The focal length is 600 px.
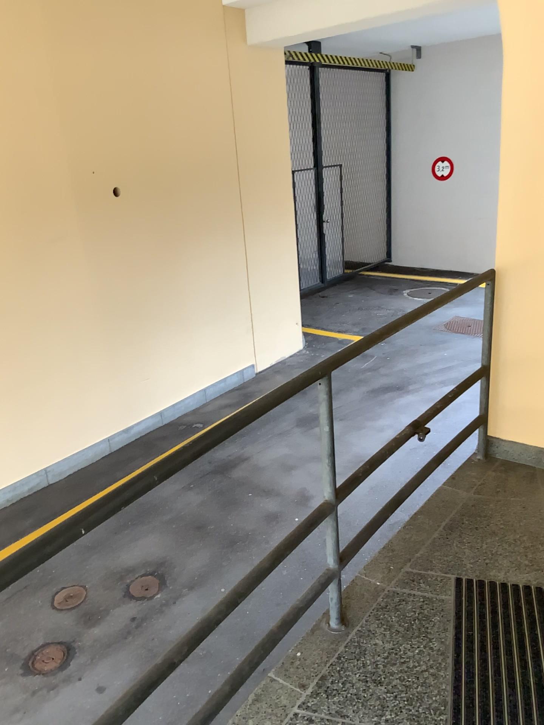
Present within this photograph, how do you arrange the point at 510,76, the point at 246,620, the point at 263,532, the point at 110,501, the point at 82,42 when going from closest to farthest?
the point at 110,501 → the point at 510,76 → the point at 246,620 → the point at 263,532 → the point at 82,42

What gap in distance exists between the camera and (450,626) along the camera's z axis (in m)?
1.97

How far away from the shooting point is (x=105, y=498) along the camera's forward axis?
3.65ft

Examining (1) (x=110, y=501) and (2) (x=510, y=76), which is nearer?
(1) (x=110, y=501)

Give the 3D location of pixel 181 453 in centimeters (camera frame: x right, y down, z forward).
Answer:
(-19, 21, 131)

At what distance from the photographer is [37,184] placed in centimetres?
442

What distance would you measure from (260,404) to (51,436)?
370cm

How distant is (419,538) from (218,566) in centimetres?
172

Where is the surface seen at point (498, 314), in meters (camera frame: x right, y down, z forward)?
(1.04, -0.18, 2.75)

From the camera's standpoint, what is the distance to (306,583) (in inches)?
122

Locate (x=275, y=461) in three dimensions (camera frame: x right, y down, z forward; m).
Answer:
(0.03, 0.89, 4.99)

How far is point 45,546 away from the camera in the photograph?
1020 mm

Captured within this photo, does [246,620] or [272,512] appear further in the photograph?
[272,512]

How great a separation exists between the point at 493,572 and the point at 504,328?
1090 millimetres

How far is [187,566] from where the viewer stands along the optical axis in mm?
3791

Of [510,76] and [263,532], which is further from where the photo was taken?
[263,532]

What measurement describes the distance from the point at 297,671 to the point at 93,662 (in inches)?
66.6

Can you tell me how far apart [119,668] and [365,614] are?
162cm

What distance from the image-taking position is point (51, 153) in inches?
176

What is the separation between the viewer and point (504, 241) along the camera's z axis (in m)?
2.64

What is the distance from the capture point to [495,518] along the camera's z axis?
2506 mm

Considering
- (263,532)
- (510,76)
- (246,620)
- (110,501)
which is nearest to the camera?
(110,501)

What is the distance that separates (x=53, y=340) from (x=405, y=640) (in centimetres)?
367
